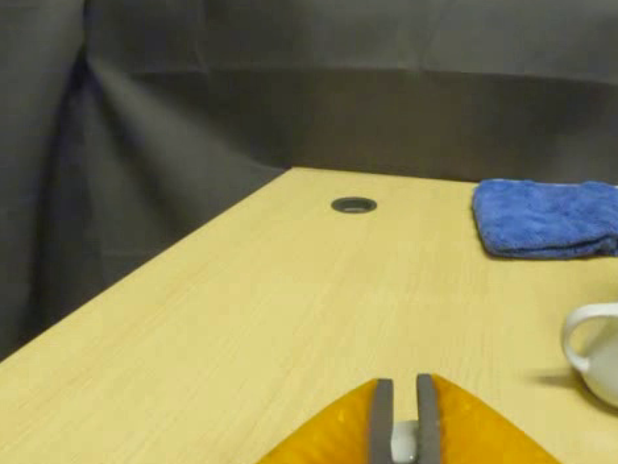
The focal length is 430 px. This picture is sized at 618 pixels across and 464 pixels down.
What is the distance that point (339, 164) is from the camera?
2.039ft

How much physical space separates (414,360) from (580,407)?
109mm

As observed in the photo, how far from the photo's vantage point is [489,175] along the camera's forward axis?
557 millimetres

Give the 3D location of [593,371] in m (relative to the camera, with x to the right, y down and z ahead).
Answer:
(0.150, 0.093, 0.182)

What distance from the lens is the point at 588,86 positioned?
453 mm

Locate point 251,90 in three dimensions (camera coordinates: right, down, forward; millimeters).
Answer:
(-96, -240, 606)

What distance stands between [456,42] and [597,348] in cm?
48.2

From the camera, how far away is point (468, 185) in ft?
1.878

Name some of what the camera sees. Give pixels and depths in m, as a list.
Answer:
- folded blue towel [596, 218]: 0.354 m
- white teapot lid [405, 452]: 0.092 m
- wooden table [240, 334]: 0.285 m

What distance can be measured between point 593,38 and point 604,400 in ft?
1.737

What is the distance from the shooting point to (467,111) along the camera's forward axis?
527mm

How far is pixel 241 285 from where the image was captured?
34.5cm

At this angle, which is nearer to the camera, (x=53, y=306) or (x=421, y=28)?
(x=421, y=28)

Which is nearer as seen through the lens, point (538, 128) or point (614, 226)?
point (614, 226)

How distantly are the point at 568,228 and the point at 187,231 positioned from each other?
0.618 m

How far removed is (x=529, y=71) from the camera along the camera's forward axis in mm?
475

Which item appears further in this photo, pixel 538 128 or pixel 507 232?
pixel 538 128

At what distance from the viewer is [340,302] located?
1.041ft
